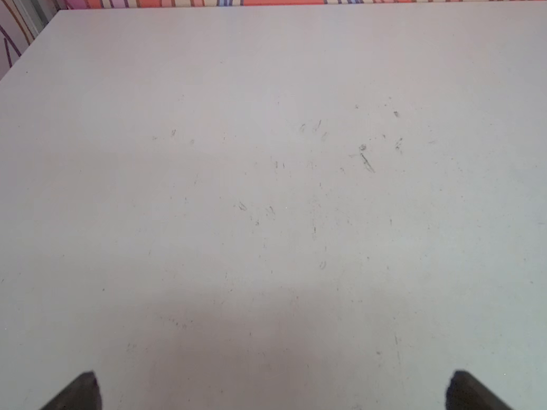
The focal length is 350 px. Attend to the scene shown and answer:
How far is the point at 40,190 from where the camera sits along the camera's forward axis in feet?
0.768

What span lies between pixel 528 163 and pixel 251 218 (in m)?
0.180

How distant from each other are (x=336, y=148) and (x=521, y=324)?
138 millimetres

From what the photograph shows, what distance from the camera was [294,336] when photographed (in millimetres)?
173

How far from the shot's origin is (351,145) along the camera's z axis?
245 mm

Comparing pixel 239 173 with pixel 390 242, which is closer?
pixel 390 242

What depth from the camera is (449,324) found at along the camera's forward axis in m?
0.173

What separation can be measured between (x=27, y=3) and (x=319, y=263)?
0.428 metres

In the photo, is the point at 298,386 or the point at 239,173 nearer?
the point at 298,386

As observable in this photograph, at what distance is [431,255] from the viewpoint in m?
0.194

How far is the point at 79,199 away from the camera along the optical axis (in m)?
0.229

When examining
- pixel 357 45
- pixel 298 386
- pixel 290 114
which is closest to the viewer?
pixel 298 386

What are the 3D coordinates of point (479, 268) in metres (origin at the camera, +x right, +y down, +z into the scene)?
(0.108, 0.031, 0.188)

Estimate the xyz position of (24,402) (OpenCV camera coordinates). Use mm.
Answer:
(-112, 83, 162)

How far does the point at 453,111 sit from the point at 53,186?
11.22 inches

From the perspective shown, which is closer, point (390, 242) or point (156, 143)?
point (390, 242)

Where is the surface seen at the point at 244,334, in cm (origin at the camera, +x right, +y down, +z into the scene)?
(-1.4, 5.8, 17.4)

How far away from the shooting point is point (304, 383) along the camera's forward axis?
0.161 metres

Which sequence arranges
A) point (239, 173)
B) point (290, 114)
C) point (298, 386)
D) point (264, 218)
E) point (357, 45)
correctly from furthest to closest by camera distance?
point (357, 45) → point (290, 114) → point (239, 173) → point (264, 218) → point (298, 386)

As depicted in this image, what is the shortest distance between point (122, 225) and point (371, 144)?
16.9cm

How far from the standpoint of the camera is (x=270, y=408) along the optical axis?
15.6 centimetres

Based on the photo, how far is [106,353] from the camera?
6.79 inches

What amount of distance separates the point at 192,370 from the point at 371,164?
0.155 meters
